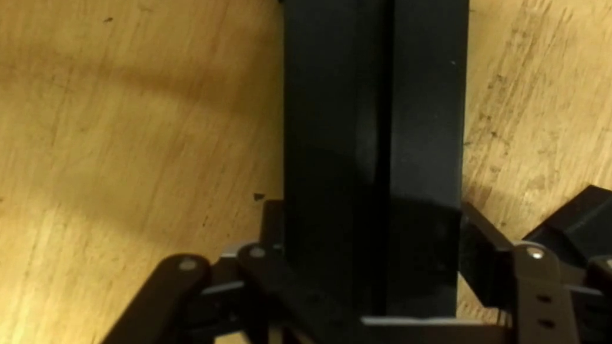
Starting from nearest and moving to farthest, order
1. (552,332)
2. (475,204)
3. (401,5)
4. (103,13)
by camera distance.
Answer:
(552,332), (401,5), (103,13), (475,204)

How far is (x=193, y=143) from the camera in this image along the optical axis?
0.596 feet

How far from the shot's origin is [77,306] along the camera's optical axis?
0.192 meters

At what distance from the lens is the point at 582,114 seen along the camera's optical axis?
0.187 m

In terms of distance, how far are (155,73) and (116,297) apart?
0.333 feet

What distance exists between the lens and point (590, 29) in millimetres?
181

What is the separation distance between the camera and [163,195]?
185 mm

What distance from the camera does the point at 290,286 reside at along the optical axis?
99mm

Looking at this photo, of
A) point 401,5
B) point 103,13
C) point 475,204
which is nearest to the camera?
point 401,5

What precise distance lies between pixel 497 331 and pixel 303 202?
68 mm

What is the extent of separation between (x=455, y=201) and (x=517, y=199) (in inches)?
2.38

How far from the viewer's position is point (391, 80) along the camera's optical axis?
141 mm

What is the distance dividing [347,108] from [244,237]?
0.081m

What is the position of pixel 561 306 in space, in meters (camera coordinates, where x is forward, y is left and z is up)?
(0.095, -0.055, -0.029)

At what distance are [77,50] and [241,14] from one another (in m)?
0.069

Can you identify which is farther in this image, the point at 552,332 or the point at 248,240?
the point at 248,240

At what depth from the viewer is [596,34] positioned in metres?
0.181

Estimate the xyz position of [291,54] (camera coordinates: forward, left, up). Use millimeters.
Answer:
(137, 5, 38)

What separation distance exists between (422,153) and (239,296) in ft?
0.245

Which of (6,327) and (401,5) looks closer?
(401,5)

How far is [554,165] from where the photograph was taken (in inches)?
7.48

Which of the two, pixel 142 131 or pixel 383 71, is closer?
pixel 383 71

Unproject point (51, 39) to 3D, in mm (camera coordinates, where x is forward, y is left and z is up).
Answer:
(172, 104, 54)
